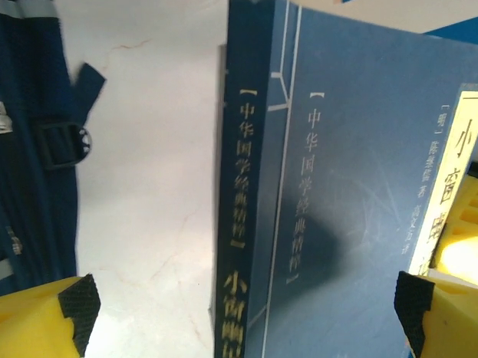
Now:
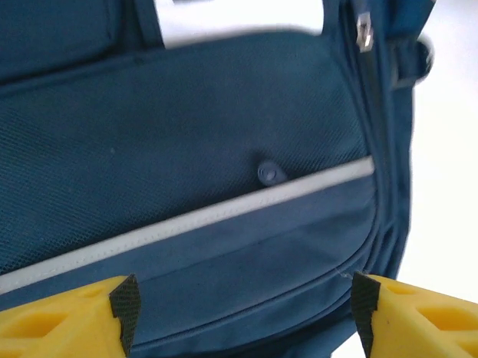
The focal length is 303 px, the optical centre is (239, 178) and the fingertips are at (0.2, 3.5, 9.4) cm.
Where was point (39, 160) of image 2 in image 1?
out of view
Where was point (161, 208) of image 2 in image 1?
out of view
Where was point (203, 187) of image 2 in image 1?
out of view
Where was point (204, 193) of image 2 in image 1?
out of view
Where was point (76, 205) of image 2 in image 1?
out of view
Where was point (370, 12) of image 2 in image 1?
[4, 103]
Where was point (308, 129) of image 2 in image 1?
out of view
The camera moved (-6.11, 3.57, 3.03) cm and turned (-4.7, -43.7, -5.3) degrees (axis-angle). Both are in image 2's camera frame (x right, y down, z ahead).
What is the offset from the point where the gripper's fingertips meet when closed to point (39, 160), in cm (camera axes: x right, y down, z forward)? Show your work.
Same point in image 1: out of view, so can't triangulate
Depth by eye ≈ 15.9 cm
Right of the camera ≈ -10.7 cm
Down from the camera ≈ -1.0 cm
Offset = (right, down, depth) − fingertips = (-10.7, -1.0, 15.9) − (0.2, 3.5, 9.4) = (-10.9, -4.5, 6.5) cm
Between the fingers? no
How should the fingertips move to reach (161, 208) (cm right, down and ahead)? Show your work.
Same point in image 1: out of view, so can't triangulate
Depth by eye ≈ 17.2 cm
Right of the camera = (x − centre x) × depth / focal length = (161 − 239) × 17.2 / 303 = -4.4 cm
Down from the camera = (y − centre y) × depth / focal length = (208 − 178) × 17.2 / 303 = 1.7 cm
Offset = (right, down, depth) − fingertips = (-4.4, 1.7, 17.2) − (0.2, 3.5, 9.4) = (-4.6, -1.8, 7.8) cm
Between the fingers? no
